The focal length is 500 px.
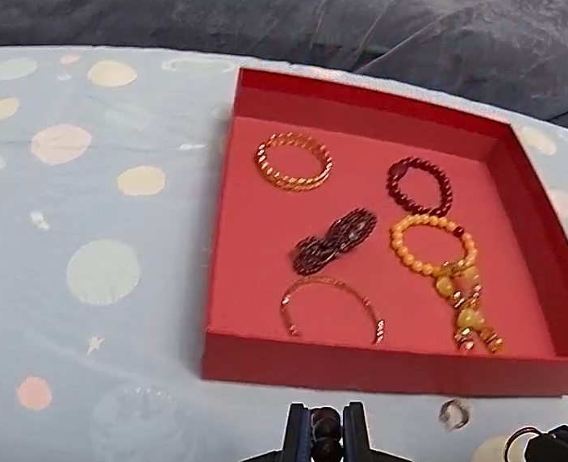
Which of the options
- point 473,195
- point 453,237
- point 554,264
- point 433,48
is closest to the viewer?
point 554,264

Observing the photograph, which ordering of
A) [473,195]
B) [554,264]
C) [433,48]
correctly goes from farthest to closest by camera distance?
[433,48] → [473,195] → [554,264]

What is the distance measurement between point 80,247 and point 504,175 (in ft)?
1.13

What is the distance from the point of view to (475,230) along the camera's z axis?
374 mm

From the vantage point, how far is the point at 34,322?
0.833 ft

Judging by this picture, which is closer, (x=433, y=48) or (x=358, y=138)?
(x=358, y=138)

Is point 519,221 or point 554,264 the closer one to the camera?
point 554,264

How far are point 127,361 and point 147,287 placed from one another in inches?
1.95

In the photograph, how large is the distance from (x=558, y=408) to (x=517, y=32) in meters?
0.90

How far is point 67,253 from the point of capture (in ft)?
0.95

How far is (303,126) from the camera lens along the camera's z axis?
0.42m

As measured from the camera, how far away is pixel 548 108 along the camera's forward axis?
3.215 feet

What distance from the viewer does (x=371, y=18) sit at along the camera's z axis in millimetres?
861

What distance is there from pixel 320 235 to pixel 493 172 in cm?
19.6

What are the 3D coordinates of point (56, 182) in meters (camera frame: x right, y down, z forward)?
(-0.162, -0.037, 0.327)

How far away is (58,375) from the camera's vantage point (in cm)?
23.7

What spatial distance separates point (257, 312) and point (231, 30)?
69.2 centimetres

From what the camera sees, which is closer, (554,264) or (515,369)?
(515,369)

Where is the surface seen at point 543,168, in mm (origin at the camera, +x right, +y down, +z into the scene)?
(270, -72, 469)

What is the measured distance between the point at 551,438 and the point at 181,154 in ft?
1.01

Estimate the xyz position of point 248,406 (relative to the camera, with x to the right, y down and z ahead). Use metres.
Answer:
(-0.019, 0.090, 0.245)

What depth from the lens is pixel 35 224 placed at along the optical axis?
300 millimetres

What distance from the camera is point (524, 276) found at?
13.73 inches
